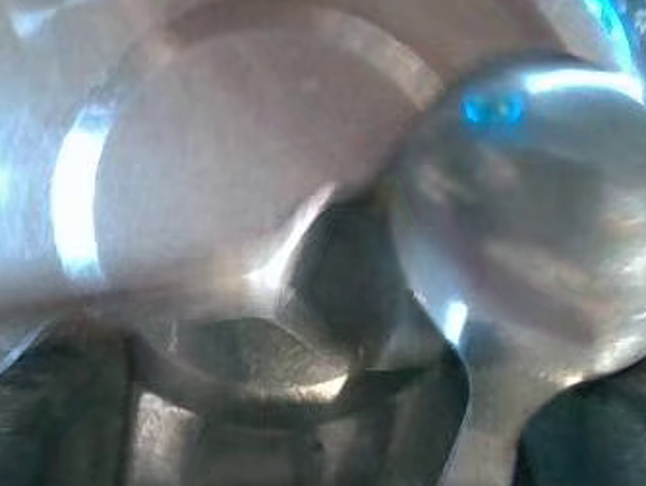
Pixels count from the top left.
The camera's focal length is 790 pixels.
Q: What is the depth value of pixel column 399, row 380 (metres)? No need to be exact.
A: 0.12 m
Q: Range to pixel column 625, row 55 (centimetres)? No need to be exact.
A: 12 cm
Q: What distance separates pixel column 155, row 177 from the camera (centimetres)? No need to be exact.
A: 12 cm
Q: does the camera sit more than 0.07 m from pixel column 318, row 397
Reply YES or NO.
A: YES
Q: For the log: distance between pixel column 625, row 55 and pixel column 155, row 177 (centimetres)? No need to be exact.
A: 7 cm
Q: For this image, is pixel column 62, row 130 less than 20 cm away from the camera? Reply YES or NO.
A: YES
